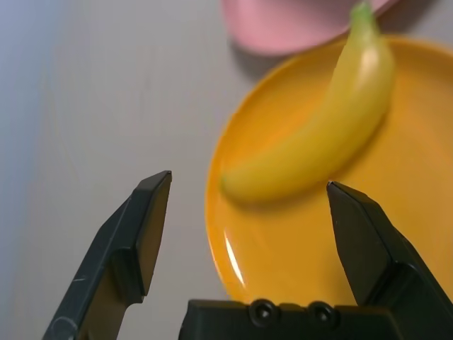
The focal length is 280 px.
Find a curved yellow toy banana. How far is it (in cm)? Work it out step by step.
Pixel: (280, 176)
Edges: (260, 202), (385, 42)
Span in pixels = sqrt((385 - 260)^2 + (202 - 42)^2) = 203 px
Actual span ≈ 12.3 cm
Distance from the camera = focal length * actual span / span in pixels = 280 * 12.3 / 203 = 17.0 cm
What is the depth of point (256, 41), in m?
0.223
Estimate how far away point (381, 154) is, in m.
0.162
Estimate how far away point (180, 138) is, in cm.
29.8
